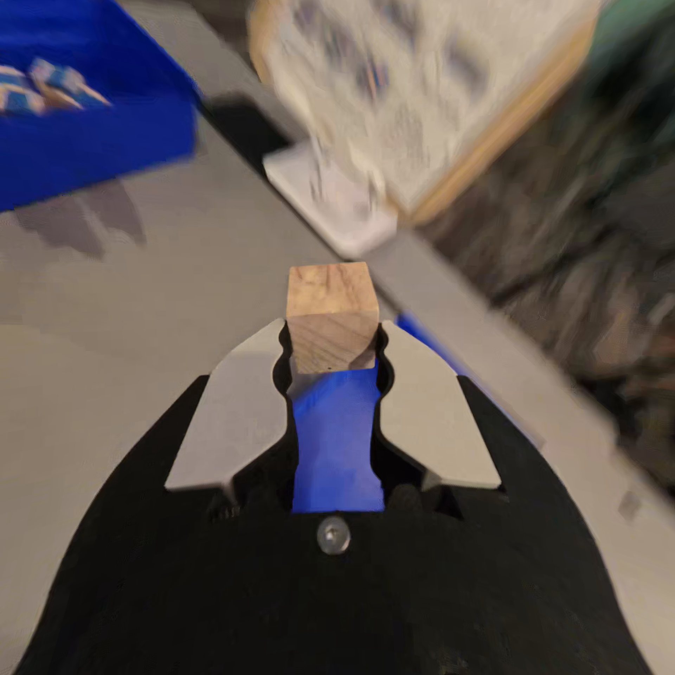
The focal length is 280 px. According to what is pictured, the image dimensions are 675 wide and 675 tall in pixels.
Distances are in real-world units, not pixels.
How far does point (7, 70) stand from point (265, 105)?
360 mm

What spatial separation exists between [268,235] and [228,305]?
0.137 metres

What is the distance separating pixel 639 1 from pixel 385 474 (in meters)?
7.367

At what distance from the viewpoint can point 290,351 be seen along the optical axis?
0.130m

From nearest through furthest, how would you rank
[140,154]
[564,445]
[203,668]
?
[203,668] < [140,154] < [564,445]

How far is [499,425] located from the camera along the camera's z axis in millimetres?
76

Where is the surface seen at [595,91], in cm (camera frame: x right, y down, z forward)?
(405.0, -386.7, 445.4)

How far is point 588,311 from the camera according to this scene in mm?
1976

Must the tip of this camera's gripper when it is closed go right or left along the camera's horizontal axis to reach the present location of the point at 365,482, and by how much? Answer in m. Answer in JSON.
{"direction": "right", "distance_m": 0.034}

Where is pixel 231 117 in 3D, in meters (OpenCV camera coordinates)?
(-0.191, -0.396, 0.509)

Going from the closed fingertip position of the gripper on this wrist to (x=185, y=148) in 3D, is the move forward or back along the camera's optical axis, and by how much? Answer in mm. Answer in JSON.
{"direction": "forward", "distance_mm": 275}

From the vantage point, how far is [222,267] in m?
0.387

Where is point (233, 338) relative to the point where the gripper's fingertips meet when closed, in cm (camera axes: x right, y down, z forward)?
(-12.9, 0.8, 20.9)

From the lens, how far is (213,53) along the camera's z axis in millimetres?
565

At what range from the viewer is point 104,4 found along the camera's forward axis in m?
0.379

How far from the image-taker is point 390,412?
0.262 ft

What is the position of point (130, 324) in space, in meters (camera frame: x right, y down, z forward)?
(-0.235, -0.015, 0.322)

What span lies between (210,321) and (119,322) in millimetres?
94

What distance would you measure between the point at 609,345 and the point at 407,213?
7.613ft

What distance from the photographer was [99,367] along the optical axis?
0.297 meters

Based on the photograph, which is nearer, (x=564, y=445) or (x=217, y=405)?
(x=217, y=405)

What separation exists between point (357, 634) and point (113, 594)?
0.040m

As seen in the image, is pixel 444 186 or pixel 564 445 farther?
pixel 564 445

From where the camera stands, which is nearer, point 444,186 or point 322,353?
point 322,353

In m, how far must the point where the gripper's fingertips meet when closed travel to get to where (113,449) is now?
0.278

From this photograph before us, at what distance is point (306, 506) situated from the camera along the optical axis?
0.308m

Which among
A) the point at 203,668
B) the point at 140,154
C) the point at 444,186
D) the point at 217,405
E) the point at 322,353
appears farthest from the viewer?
the point at 140,154
